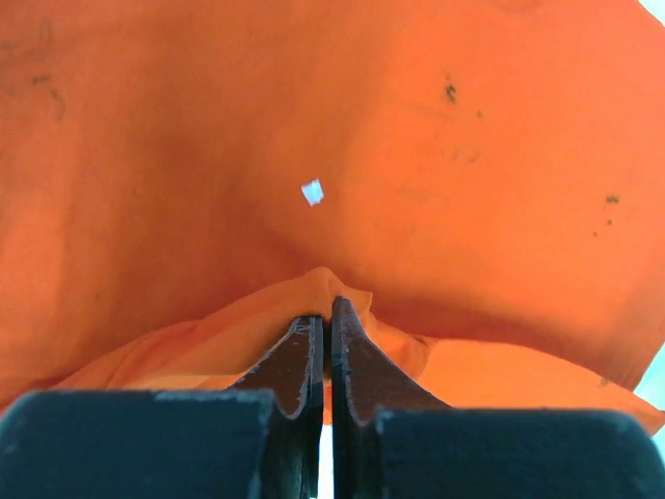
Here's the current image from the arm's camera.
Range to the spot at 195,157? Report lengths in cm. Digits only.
20.5
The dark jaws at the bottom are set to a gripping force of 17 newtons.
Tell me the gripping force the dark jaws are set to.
17 newtons
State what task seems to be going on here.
A piece of orange cloth is being gripped, perhaps to fold or move it.
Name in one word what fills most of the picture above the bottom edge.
Cloth
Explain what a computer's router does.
A router passes data between networks, such as a home network and the internet.
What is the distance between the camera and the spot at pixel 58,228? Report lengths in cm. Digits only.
19.2
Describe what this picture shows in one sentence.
A dark two-jawed gripper pinches a large piece of orange fabric with a few dark marks and a small pale square on it, over a pale surface.
